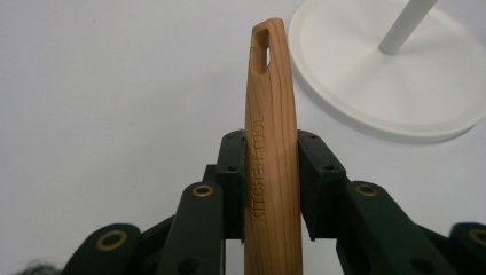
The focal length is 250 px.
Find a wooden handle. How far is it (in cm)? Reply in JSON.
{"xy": [272, 206], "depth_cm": 8.4}
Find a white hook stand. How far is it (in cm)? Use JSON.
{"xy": [400, 88], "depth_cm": 22.8}
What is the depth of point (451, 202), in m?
0.186
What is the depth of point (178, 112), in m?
0.212
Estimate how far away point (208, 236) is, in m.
0.053
